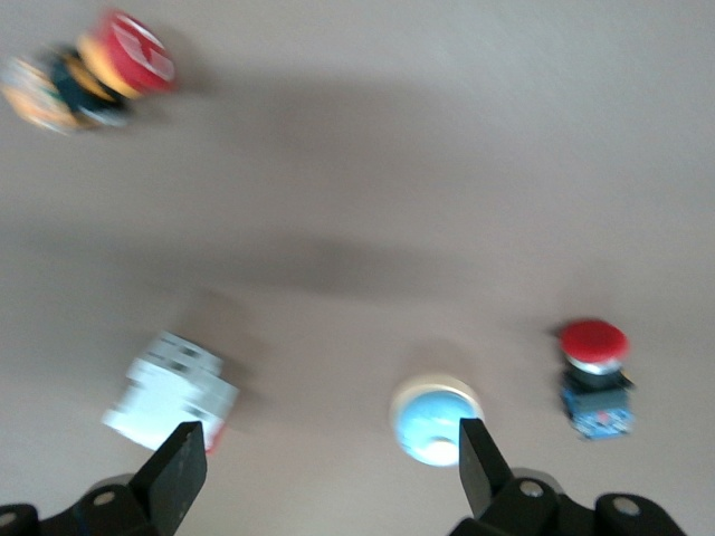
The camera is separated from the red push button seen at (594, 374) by 270 millimetres.
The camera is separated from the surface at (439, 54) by 230 millimetres.
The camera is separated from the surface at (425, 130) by 246 millimetres.
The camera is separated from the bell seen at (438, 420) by 291 millimetres.
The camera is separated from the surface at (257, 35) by 233 millimetres.
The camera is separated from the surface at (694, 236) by 257 millimetres.
